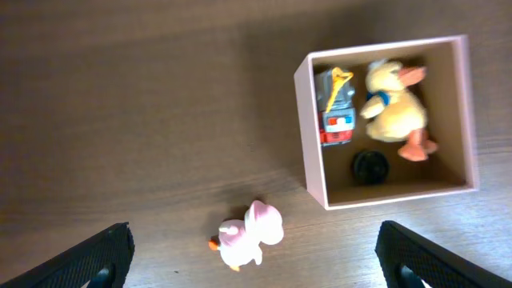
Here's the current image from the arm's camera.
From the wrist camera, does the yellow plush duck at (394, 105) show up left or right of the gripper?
Right
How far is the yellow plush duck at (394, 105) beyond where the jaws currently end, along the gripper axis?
27.0 centimeters
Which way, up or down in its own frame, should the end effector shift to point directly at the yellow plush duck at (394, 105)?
Down
